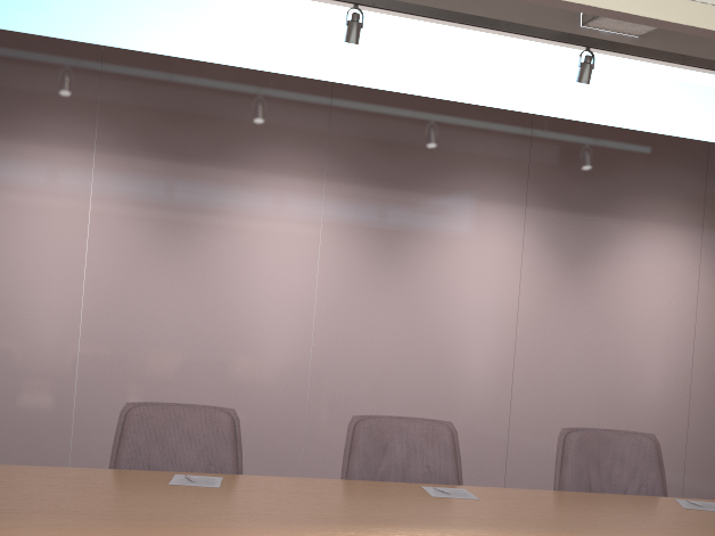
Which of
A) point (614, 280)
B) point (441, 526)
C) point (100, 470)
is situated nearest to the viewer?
point (441, 526)

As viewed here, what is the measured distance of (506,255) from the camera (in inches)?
294

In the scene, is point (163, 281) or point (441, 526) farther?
point (163, 281)

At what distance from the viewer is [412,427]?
14.2 ft

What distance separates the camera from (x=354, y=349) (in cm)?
708

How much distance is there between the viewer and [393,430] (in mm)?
4293

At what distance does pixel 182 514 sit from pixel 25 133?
430 centimetres

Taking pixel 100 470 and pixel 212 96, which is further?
pixel 212 96

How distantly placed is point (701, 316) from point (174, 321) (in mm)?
4136

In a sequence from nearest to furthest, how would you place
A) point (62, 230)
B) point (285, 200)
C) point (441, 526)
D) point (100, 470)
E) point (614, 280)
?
1. point (441, 526)
2. point (100, 470)
3. point (62, 230)
4. point (285, 200)
5. point (614, 280)

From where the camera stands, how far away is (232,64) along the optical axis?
7.23 metres

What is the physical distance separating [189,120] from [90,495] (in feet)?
13.7

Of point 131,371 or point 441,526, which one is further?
point 131,371

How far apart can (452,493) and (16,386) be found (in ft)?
12.3

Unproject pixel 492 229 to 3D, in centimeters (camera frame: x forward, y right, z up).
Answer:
(744, 99, 28)

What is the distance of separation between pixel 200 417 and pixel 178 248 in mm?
2792

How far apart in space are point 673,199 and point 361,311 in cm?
271

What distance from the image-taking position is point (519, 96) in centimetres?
792

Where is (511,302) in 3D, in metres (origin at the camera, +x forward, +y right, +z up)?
(7.46, 1.14, -0.25)

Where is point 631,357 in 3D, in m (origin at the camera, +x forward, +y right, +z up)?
(7.76, 2.11, -0.69)

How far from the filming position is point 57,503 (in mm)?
2821

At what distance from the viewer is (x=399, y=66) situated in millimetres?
7618

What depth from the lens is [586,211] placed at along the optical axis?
769 cm
